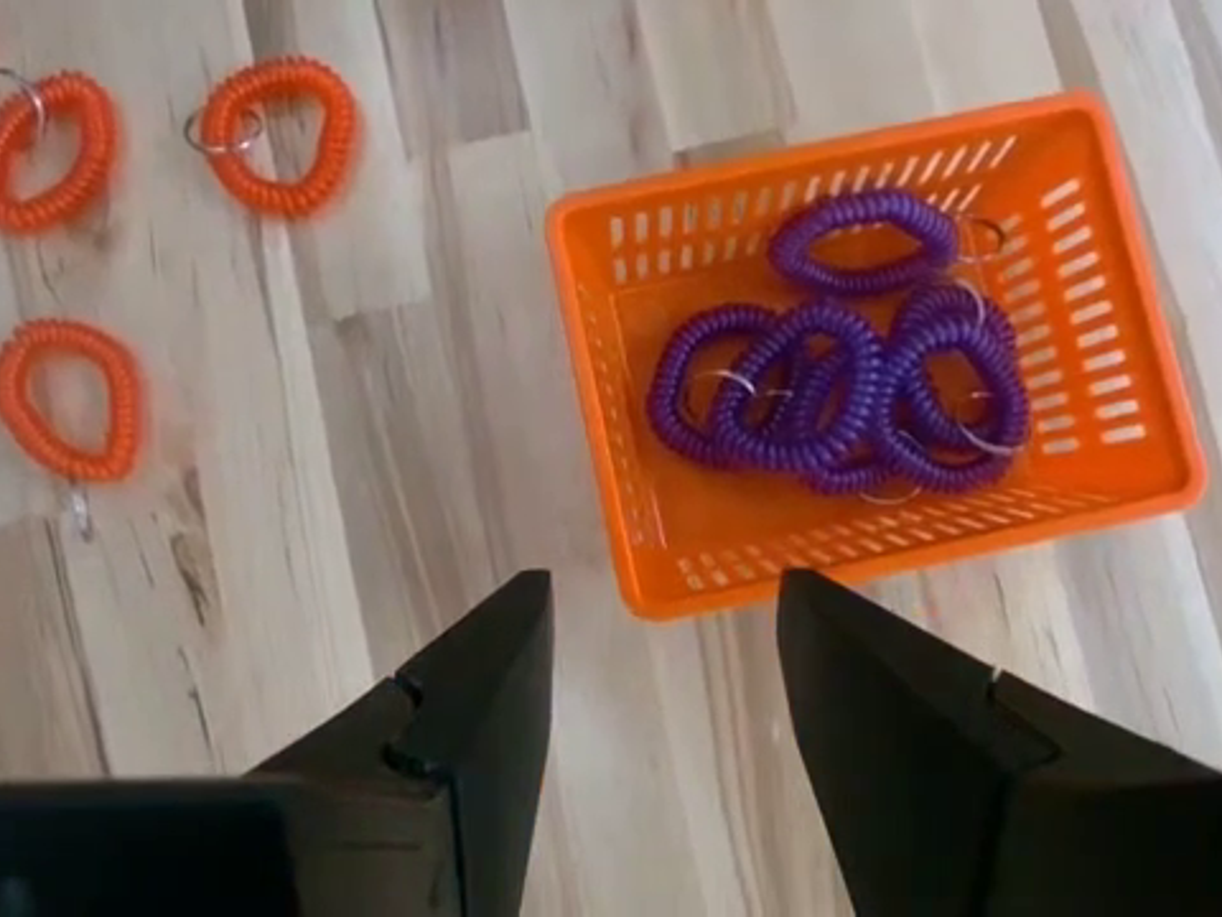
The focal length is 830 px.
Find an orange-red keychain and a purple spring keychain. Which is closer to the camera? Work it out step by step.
Orange-red keychain: at (294, 77), depth ~ 27.5 cm
Purple spring keychain: at (859, 207), depth ~ 23.1 cm
Compare the depths: 23.1 < 27.5
Closer: purple spring keychain
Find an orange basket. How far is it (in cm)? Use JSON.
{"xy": [663, 238], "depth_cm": 24.4}
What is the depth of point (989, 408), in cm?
25.4
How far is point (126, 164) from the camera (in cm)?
28.1
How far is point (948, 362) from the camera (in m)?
0.259
